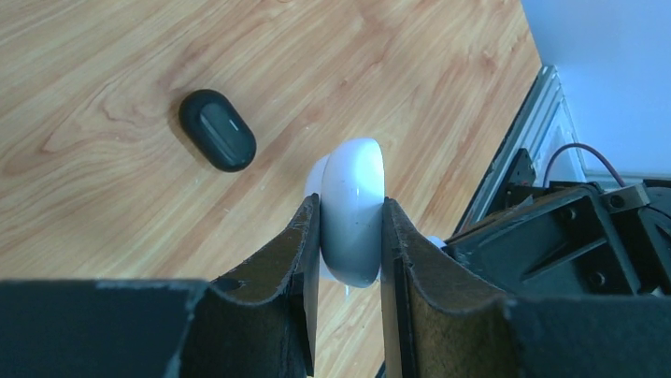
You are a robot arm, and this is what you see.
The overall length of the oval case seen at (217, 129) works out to 0.066m.
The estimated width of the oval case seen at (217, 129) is 0.038m.
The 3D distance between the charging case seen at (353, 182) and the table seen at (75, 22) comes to 0.227m.
